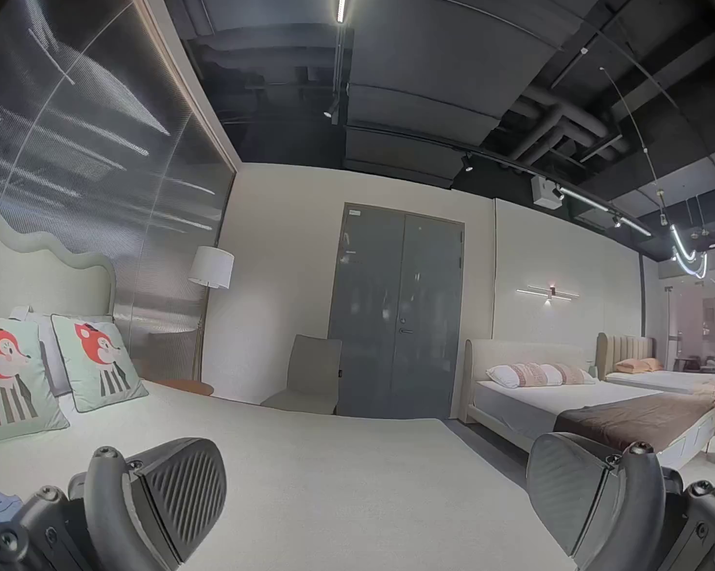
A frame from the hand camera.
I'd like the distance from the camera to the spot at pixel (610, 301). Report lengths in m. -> 3.16 meters.
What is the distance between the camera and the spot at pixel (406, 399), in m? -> 2.82 meters.
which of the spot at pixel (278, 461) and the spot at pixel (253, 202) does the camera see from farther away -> The spot at pixel (253, 202).
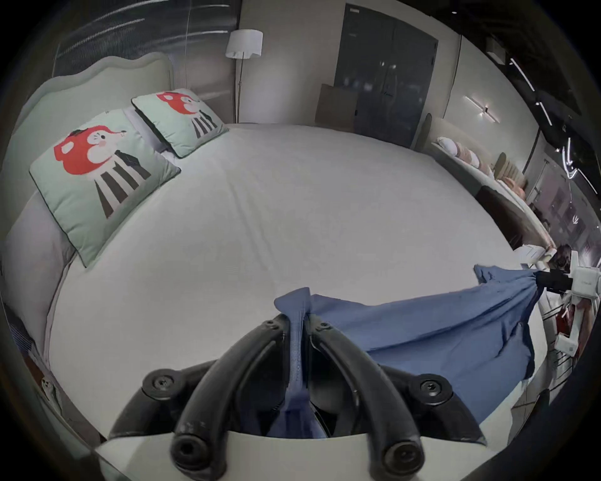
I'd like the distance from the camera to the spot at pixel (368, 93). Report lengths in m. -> 1.85 meters.
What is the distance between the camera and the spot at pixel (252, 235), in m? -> 0.32 meters.
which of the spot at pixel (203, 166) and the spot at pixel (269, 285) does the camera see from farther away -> The spot at pixel (203, 166).
